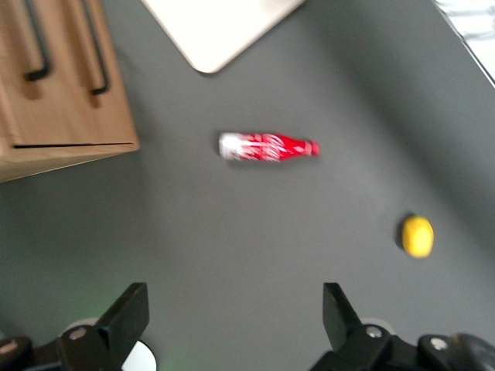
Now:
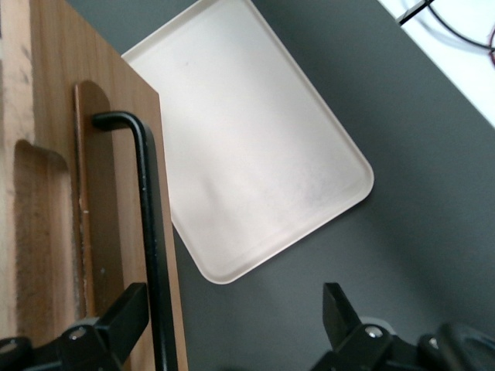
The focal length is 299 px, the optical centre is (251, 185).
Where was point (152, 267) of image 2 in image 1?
moved
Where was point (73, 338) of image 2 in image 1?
on the gripper
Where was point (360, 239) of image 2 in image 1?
[302, 35]
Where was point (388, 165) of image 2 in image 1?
out of view
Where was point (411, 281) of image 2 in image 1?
[335, 61]
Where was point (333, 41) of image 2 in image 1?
out of view
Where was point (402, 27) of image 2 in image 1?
out of view
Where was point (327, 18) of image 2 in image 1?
out of view
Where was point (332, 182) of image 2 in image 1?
out of view
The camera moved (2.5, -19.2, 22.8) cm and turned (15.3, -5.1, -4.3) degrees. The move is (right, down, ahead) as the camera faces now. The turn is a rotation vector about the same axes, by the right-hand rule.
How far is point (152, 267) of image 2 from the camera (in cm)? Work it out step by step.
In image 1: it moved, so can't triangulate
Depth ≈ 15.0 cm
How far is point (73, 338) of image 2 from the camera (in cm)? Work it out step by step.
In image 1: it moves with the camera, so can't triangulate
Depth ≈ 9.4 cm
